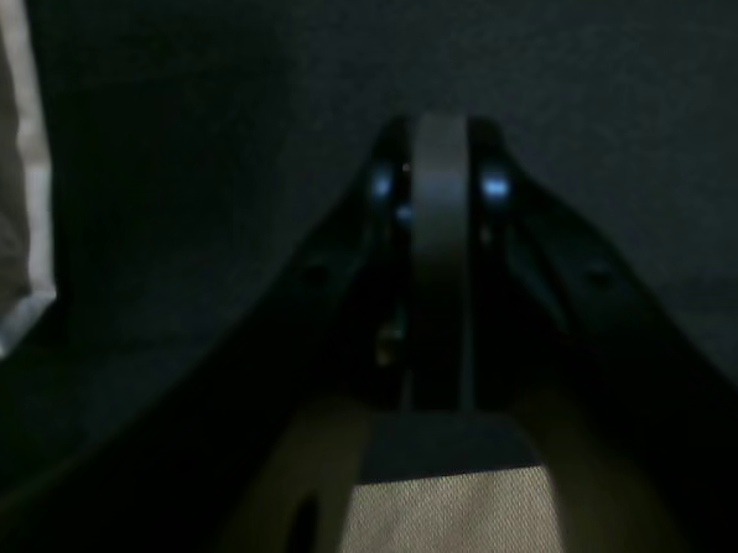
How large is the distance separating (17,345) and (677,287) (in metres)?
0.19

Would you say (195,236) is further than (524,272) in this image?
Yes

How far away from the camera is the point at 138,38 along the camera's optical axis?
179 mm

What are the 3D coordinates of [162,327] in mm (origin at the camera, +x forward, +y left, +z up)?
(200, 56, -14)

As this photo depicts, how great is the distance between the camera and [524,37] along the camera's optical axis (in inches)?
7.10

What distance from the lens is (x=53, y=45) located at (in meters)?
0.18

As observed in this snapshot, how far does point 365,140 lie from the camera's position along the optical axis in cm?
18.7

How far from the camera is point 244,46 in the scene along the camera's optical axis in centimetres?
18.0

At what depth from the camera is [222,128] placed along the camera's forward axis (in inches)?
7.32

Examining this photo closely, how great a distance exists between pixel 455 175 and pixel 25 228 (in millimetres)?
143

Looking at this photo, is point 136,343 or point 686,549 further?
point 136,343

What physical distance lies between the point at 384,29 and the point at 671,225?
0.10m

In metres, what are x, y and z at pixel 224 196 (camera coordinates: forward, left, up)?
(0.191, 0.038, 0.022)

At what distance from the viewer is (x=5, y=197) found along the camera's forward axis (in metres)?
0.19

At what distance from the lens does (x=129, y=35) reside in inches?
7.05

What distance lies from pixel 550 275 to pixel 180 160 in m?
0.14

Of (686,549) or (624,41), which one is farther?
(624,41)
